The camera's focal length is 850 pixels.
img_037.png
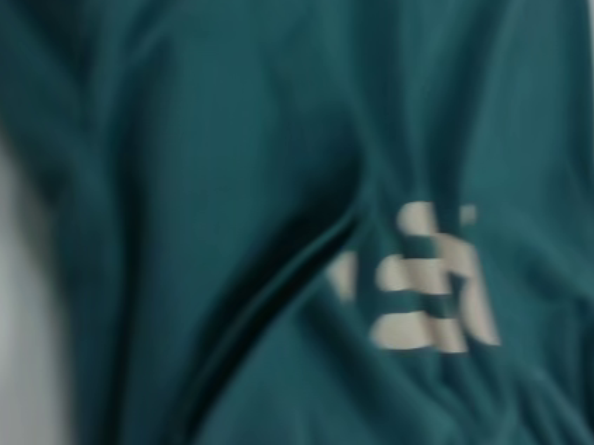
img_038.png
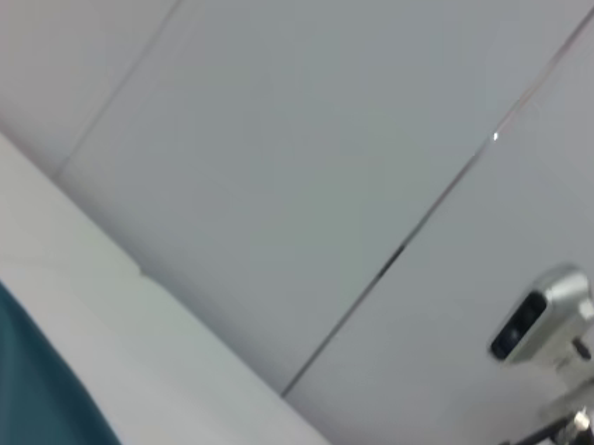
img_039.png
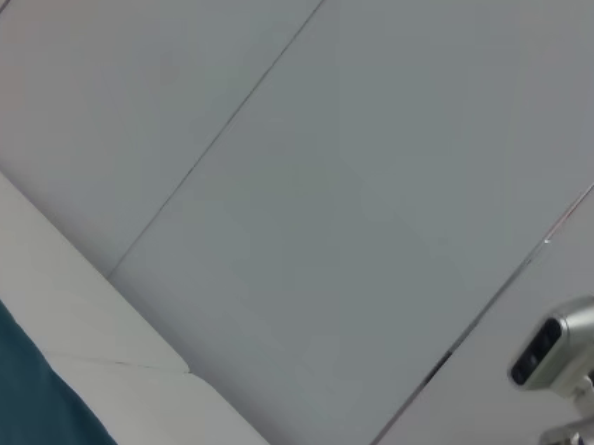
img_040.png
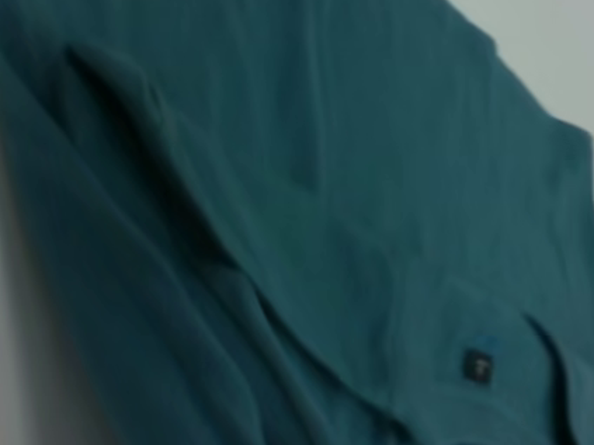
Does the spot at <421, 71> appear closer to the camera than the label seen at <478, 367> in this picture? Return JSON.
{"value": false}
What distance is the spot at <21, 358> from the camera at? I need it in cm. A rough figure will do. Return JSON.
{"value_cm": 21}
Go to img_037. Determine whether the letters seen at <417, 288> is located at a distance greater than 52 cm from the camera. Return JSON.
{"value": false}
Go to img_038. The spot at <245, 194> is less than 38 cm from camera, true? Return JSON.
{"value": false}
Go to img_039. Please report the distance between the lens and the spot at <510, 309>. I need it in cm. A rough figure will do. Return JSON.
{"value_cm": 88}
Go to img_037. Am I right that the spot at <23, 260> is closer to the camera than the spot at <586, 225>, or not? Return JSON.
{"value": true}
